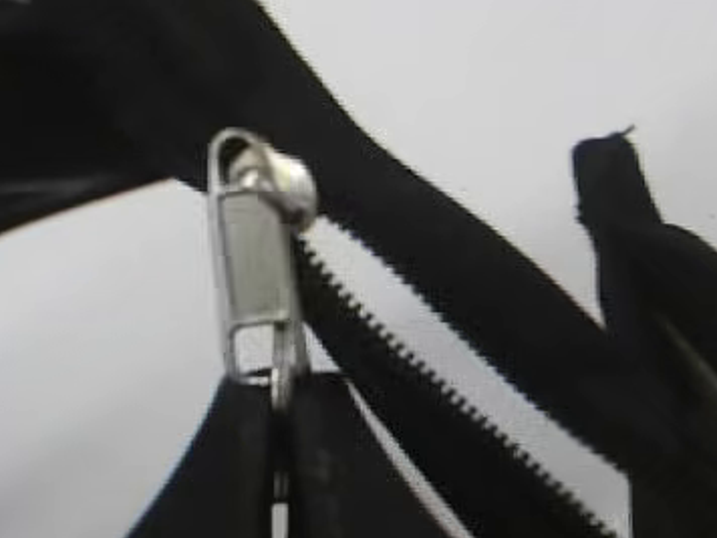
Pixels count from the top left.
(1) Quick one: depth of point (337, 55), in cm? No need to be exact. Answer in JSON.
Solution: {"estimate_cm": 49}
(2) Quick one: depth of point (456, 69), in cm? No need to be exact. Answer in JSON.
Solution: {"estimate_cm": 46}
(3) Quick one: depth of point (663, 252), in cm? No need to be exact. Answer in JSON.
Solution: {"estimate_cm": 15}
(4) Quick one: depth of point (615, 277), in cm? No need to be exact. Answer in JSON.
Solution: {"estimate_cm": 15}
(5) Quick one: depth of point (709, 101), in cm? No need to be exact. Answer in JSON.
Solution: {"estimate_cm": 40}
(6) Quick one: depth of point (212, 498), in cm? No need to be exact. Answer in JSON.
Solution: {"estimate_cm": 9}
